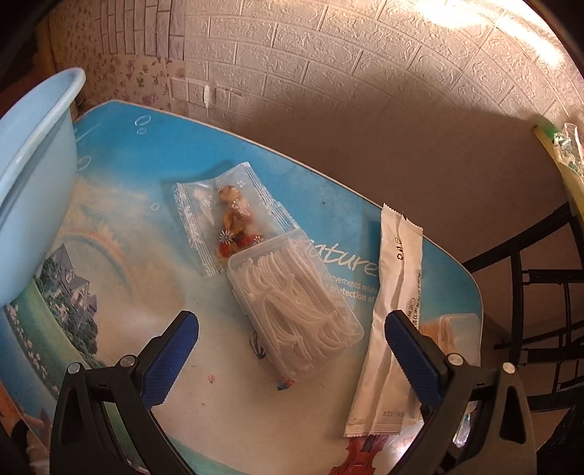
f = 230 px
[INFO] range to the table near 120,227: 13.2 centimeters.
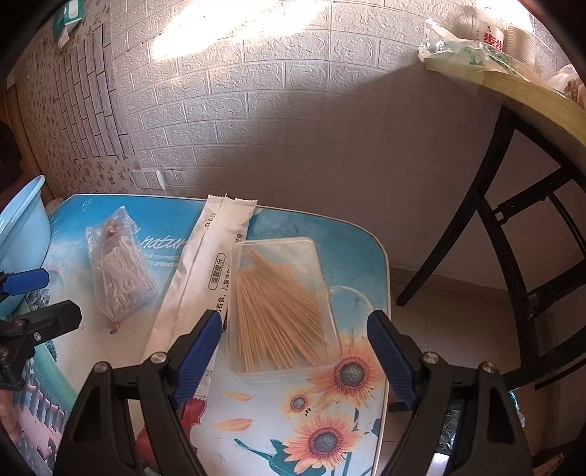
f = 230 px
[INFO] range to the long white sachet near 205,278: 15.8 centimeters.
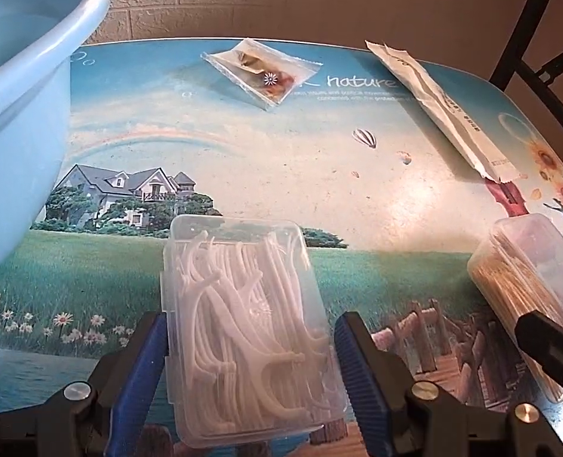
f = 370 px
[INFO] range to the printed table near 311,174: 20.3 centimeters.
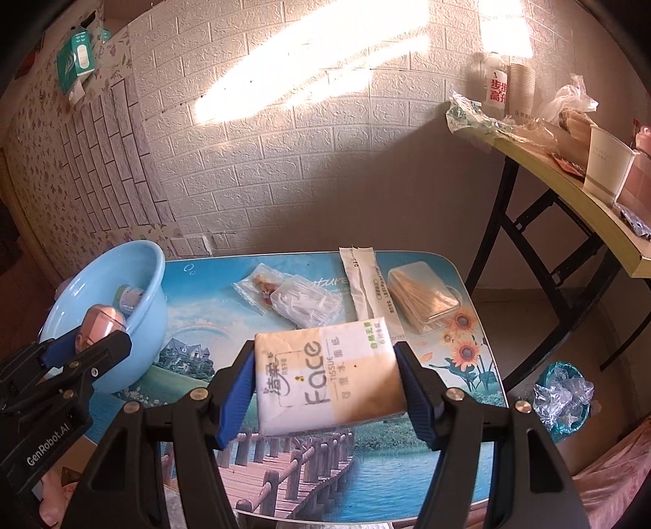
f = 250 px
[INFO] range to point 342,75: 45.5 centimeters.
